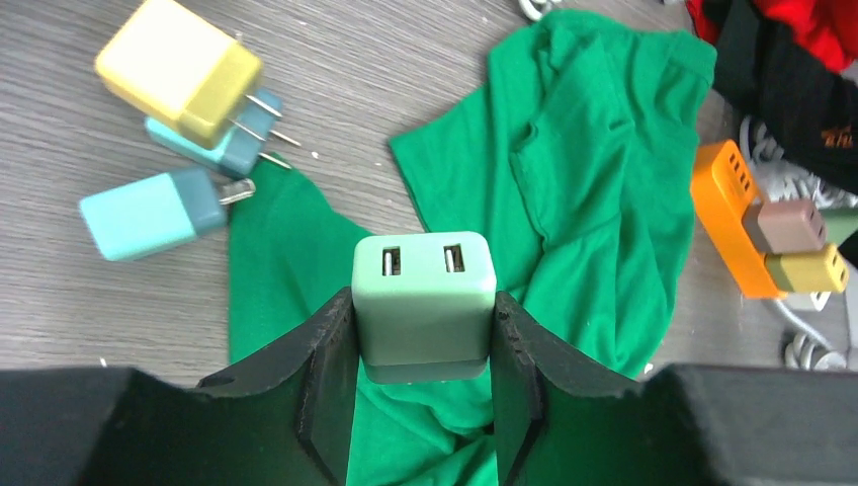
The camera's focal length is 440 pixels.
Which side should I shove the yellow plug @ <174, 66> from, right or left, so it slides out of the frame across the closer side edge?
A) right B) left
A

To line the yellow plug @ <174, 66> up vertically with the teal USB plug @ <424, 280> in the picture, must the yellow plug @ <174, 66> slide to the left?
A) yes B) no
B

